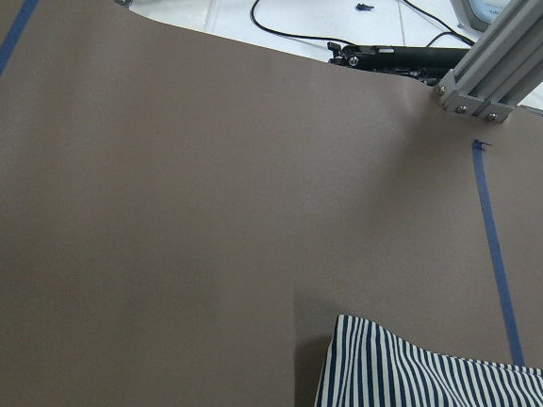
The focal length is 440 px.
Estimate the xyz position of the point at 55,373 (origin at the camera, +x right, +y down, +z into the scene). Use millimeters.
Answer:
(-117, 92, 239)

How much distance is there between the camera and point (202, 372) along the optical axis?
0.26 m

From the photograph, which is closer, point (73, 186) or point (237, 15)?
point (73, 186)

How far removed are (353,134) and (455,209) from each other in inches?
4.10

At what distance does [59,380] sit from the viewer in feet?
0.78

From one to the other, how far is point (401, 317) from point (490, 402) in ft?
0.25

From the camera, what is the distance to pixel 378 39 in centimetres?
60.7

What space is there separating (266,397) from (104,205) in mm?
158

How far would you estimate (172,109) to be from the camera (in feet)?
1.11

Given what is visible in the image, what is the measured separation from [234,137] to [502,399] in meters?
0.26

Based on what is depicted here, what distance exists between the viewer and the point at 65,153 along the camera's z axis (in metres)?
0.30

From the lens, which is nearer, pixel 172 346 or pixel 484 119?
pixel 172 346

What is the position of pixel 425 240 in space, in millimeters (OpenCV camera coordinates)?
(119, 29, 337)

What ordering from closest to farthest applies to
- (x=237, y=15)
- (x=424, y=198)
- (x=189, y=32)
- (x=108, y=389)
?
(x=108, y=389) → (x=424, y=198) → (x=189, y=32) → (x=237, y=15)

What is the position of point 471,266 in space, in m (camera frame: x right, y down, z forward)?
(0.154, 0.048, 0.337)

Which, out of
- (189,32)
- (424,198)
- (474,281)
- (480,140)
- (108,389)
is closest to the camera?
(108,389)

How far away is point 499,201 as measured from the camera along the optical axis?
37.5 cm

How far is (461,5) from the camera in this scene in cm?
69.6

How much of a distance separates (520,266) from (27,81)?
40.2cm

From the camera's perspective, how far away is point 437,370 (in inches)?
11.37

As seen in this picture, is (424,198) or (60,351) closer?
(60,351)

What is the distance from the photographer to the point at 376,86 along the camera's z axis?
0.41m

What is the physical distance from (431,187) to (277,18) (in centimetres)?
33.8
